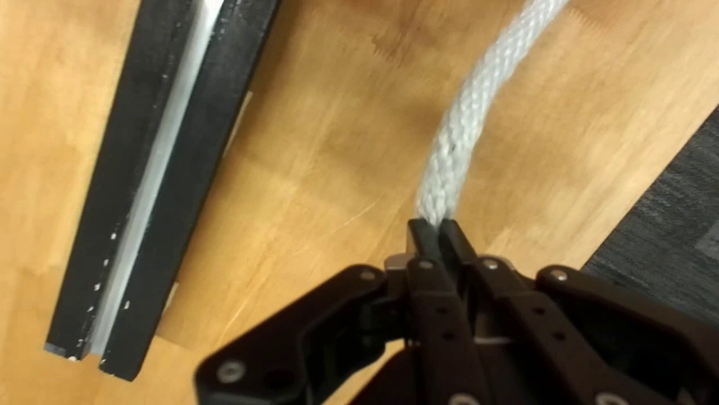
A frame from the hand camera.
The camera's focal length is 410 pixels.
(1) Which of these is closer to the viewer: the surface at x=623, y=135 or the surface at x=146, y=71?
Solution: The surface at x=146, y=71.
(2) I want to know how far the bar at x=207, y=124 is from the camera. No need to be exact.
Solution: 244 millimetres.
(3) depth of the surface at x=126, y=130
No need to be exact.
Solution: 248 millimetres.
